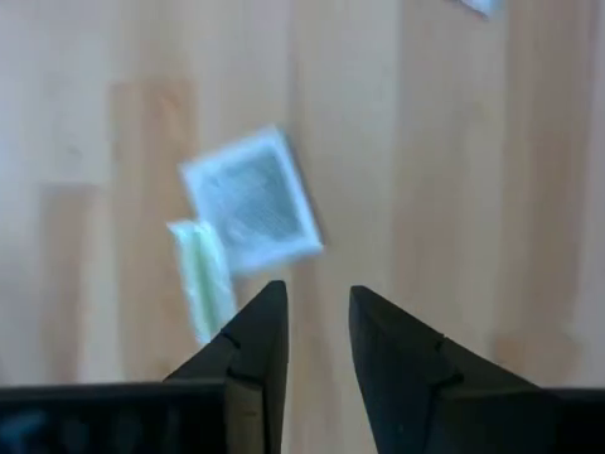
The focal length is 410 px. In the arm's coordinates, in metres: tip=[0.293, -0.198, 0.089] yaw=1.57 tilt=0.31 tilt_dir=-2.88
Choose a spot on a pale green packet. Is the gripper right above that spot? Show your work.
Pale green packet: at (203, 269)
Where the gripper would land: (322, 263)
Gap right in the picture ≈ -0.057 m
Gap up in the picture ≈ -0.004 m
Picture right, in the arm's axes = (cos(yaw), sin(yaw)) = (cos(1.57), sin(1.57)) = (0.001, 1.000)
Picture up, in the arm's axes = (-sin(yaw), cos(yaw)) = (-1.000, 0.001)
Move = gap right × picture right + gap up × picture up = -0.057 × (0.001, 1.000) + (-0.004) × (-1.000, 0.001) = (0.004, -0.057) m
Goal = tip + move = (0.293, -0.198) + (0.004, -0.057) = (0.297, -0.255) m
Distance to move = √(0.004² + (-0.057)²) = 0.057 m
Lined up (within 0.02 m)? 0.057 ≥ 0.02, so no
